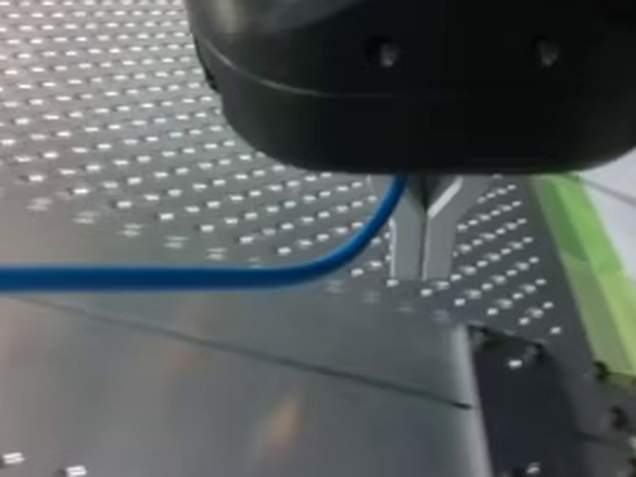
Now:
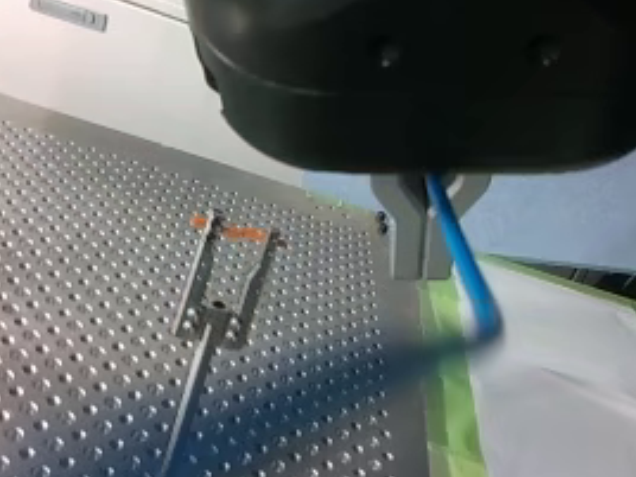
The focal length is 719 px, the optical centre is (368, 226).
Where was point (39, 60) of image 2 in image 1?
out of view
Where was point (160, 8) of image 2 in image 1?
out of view
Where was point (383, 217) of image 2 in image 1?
out of view
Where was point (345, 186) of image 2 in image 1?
out of view
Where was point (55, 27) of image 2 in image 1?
out of view
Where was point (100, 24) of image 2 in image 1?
out of view
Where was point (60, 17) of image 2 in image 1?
out of view
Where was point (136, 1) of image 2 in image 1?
out of view
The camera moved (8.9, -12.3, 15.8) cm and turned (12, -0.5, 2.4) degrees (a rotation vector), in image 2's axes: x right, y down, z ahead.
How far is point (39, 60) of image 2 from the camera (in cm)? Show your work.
Same point in image 1: out of view, so can't triangulate
Depth by eye ≈ 117.8 cm
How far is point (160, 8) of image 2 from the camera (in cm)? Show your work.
Same point in image 1: out of view, so can't triangulate
Depth by eye ≈ 114.7 cm
